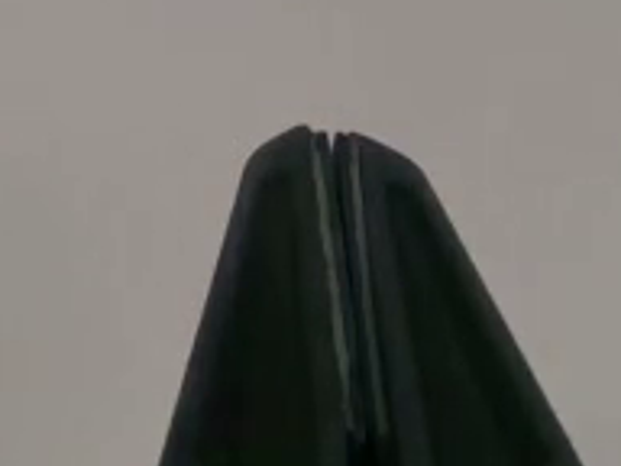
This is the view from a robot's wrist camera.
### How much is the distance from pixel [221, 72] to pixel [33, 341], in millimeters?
Somewhere around 133mm.

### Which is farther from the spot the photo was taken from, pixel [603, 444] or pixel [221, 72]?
Pixel [221, 72] is the more distant one.

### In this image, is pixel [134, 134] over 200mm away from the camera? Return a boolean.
true

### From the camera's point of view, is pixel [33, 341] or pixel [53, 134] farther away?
Pixel [53, 134], it's more distant.

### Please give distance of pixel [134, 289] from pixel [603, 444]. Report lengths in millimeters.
Straight line: 153mm.

